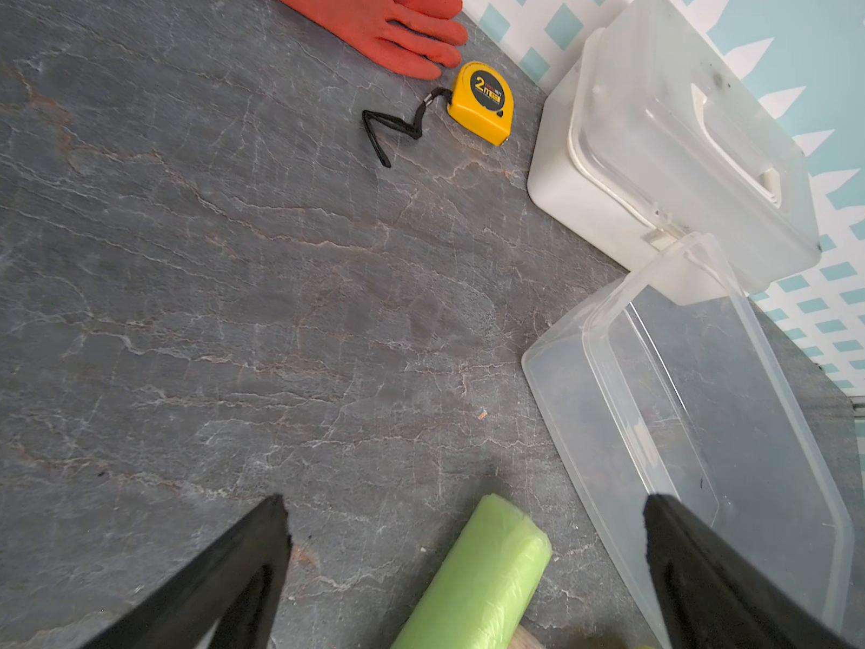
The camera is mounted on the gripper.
Prompt: Figure out whether the orange glove located at (390, 44) lies left or right of the hand. Answer in a sentence.
Response: The lateral correction needed for the orange glove located at (390, 44) is to the left.

Prompt: Figure out whether the yellow tape measure located at (480, 106) lies left or right of the hand. Answer in a sentence.
Response: The lateral correction needed for the yellow tape measure located at (480, 106) is to the right.

Prompt: Figure out the distance from the fingertips to the pale green roll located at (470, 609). Answer in meters. Reply in plain English.
Response: Straight-line range from the fingertips to the pale green roll: 0.148 m.

Prompt: Along the tool's pointing axis, how far past the tip is the yellow tape measure located at (480, 106) (meters)? Answer in a sentence.
Response: Ignoring sideways offset, the yellow tape measure located at (480, 106) is ahead of the fingertips along the gripper's pointing direction by 0.291 m.

Prompt: How far should I advance the hand so its fingertips are level with the orange glove located at (390, 44) (meters)? Answer in a sentence.
Response: The forward distance from the fingertips along the gripper's pointing direction to the orange glove located at (390, 44) is 0.301 m.

